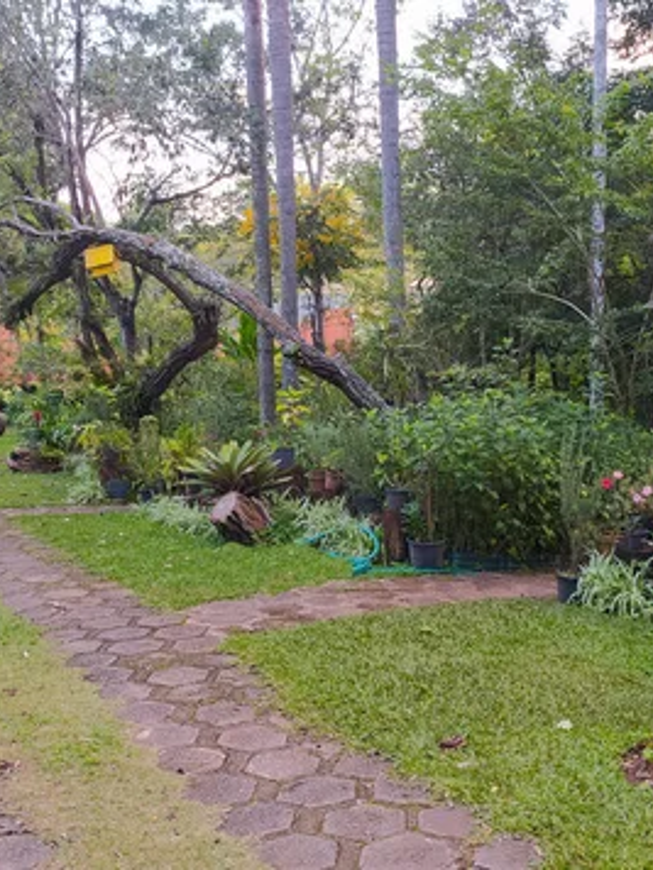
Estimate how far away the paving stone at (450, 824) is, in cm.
262.5
